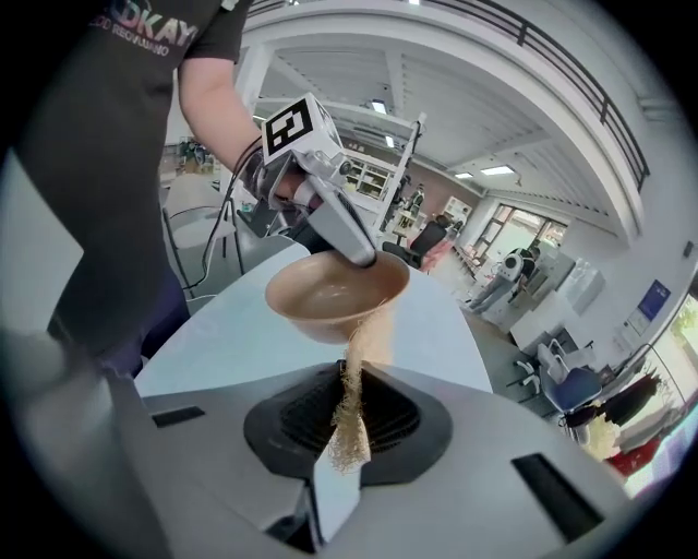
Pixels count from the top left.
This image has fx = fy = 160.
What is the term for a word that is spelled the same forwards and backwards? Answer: Such a word is called a palindrome.
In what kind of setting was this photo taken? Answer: It was taken in a bright, open indoor workspace with a balcony railing overhead.
How far is point (442, 181) from where the picture was taken in centimeters? Tell me briefly. Answer: About 444.7 centimetres.
Estimate depth: point (237, 349). Use centimeters. Tell me briefly. Answer: Somewhere near 22.9 centimetres.
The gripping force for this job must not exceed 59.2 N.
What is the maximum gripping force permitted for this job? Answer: 59.2 N
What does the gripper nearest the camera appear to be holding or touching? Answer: A bundle of thin, straw-coloured bristles
I want to know how far the bowl seen at (326, 292) is from the camera. Use centimeters. Tell me briefly. Answer: Roughly 16.9 centimetres.
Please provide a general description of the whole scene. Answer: A person in a dark T-shirt stands beside a pale table, with a hand-held device bearing a black-and-white square marker on one arm. A brown bowl rests on the table, and a bundle of straw-coloured bristles is in front of it. Other people, chairs and shelves are visible in the room behind.
